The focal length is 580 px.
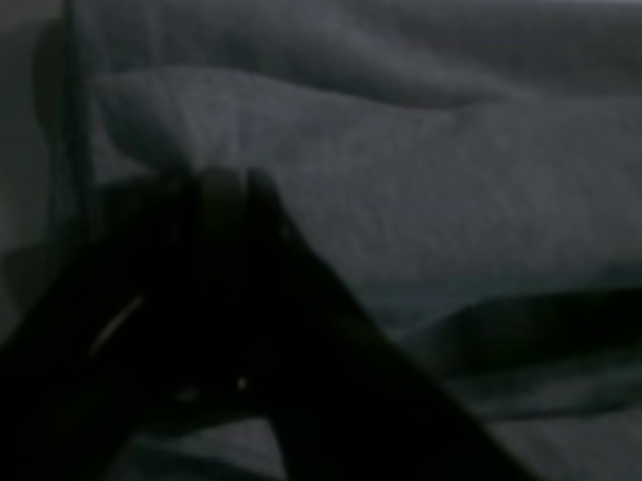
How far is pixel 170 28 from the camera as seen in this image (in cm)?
13.9

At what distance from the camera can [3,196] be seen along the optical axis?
14.0cm

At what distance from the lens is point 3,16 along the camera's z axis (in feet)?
0.471

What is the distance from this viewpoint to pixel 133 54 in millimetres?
136

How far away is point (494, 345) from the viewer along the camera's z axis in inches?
6.90
